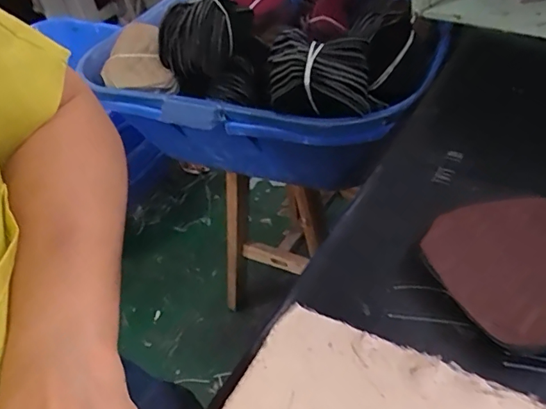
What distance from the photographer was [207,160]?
730mm

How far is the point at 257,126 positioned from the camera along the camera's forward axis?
0.549 metres

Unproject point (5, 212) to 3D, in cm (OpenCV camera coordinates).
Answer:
(-14.6, 0.5, 26.1)

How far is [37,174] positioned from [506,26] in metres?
0.522

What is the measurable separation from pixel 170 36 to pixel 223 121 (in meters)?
0.131

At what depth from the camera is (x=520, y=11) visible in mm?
560

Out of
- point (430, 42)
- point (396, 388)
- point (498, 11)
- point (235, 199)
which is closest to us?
point (396, 388)

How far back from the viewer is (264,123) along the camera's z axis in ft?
1.781

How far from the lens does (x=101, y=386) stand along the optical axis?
0.690 feet

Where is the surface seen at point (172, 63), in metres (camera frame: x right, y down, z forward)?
(-0.132, -0.186, 0.632)

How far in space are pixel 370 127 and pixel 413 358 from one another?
33.6 cm

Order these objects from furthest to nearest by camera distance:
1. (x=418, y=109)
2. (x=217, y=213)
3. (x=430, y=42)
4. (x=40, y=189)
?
(x=217, y=213), (x=430, y=42), (x=418, y=109), (x=40, y=189)

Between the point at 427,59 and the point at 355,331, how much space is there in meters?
0.529

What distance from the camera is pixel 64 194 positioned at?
276mm

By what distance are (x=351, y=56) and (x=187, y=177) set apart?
1275mm

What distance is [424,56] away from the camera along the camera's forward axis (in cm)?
67.6

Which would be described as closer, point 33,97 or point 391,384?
point 391,384

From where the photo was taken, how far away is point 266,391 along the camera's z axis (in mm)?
230

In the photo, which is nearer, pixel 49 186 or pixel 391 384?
pixel 391 384

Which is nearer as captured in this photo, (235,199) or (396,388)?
(396,388)

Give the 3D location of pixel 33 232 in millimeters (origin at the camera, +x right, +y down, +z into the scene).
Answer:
(-133, 16, 265)

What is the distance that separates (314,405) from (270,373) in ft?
0.089

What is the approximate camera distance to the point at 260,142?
1.893 ft
